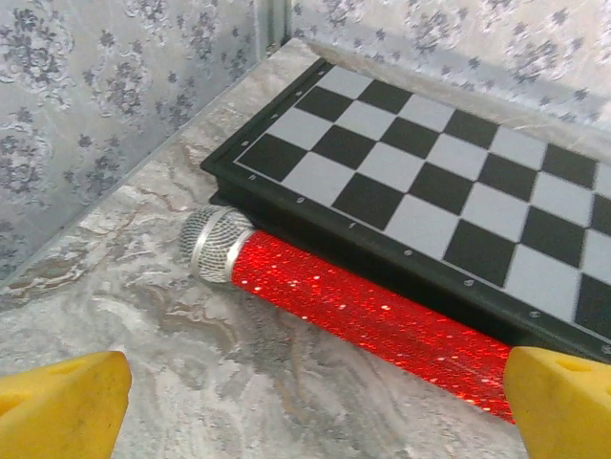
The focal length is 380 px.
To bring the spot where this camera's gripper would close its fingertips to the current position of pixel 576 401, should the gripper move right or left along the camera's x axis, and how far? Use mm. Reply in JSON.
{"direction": "right", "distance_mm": 48}

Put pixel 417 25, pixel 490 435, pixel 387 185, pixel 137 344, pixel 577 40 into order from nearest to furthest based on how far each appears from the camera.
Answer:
pixel 490 435 → pixel 137 344 → pixel 387 185 → pixel 577 40 → pixel 417 25

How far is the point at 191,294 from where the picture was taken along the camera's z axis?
0.256m

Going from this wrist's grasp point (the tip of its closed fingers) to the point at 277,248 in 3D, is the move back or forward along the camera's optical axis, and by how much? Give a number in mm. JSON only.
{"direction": "forward", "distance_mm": 138}

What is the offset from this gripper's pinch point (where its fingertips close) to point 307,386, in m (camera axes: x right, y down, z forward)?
(-0.003, 0.059, 0.131)

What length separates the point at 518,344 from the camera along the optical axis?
0.716 ft

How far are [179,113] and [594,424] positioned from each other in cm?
43.7

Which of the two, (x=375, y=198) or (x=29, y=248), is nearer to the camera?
(x=375, y=198)

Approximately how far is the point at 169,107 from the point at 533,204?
35.7 cm

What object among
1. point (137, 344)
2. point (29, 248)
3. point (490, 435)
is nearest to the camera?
point (490, 435)

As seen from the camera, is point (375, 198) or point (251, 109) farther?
point (251, 109)

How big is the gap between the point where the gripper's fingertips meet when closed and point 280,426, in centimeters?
14.1

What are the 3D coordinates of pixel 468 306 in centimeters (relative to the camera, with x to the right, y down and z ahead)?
(9.3, 4.5, 22.0)

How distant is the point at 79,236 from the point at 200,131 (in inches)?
5.60

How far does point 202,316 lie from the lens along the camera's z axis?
0.247 meters

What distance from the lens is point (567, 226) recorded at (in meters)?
0.254

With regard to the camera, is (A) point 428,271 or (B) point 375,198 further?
(B) point 375,198

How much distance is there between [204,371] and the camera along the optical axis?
22.6 centimetres

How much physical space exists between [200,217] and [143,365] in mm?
97

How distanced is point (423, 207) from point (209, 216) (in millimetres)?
143

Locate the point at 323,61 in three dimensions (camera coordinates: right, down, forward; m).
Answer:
(0.012, -0.162, 0.359)

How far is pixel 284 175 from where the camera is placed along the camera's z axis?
0.270 meters

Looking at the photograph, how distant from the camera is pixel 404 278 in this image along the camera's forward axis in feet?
0.764

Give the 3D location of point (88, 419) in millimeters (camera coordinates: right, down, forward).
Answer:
(-47, 40, 78)

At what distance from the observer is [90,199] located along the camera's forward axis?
1.160 ft

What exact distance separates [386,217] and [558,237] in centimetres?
11.6

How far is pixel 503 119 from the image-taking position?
1.282ft
